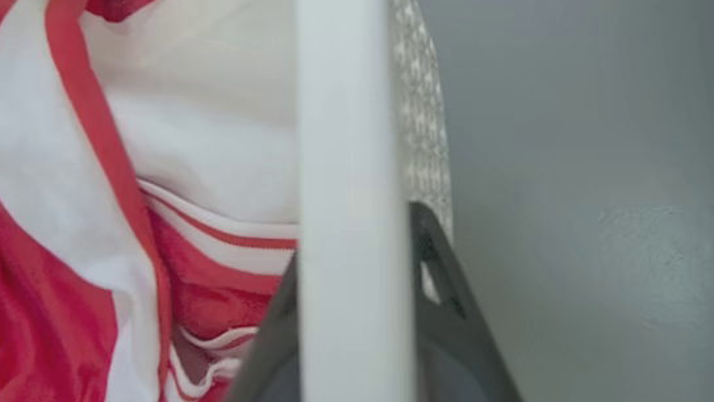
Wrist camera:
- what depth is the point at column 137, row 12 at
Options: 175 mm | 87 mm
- 175 mm
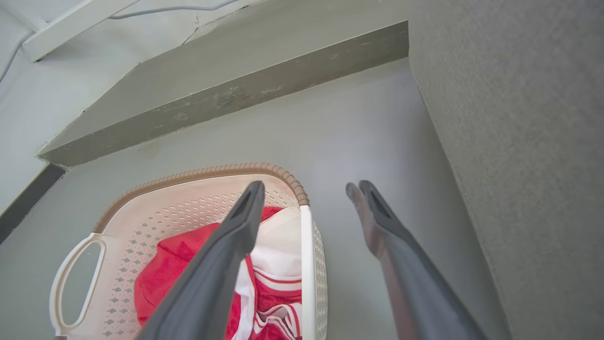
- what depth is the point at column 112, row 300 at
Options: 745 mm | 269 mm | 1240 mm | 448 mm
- 269 mm
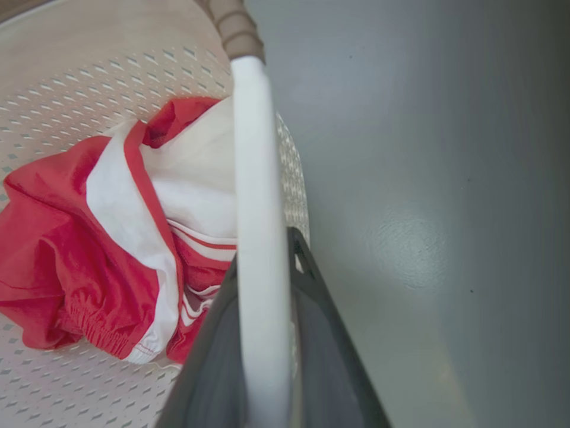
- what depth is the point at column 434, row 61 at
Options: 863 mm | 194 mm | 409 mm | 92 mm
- 194 mm
